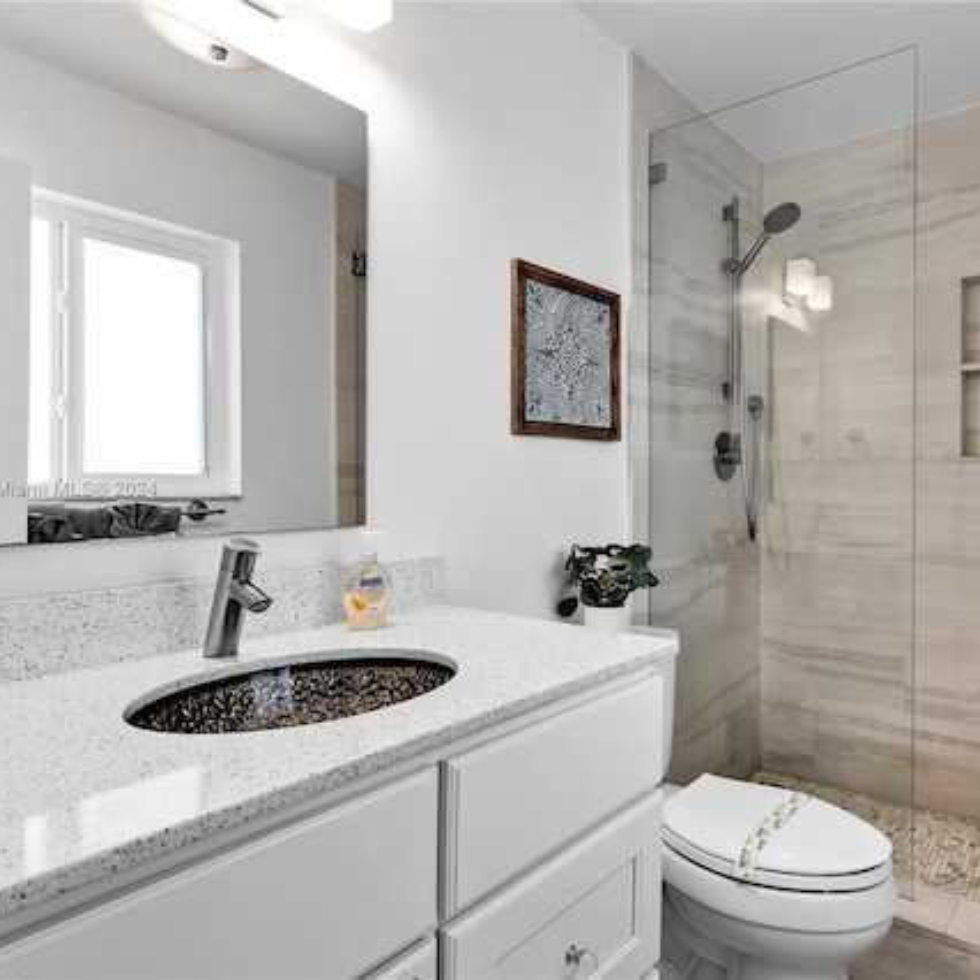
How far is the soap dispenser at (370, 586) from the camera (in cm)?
130.3
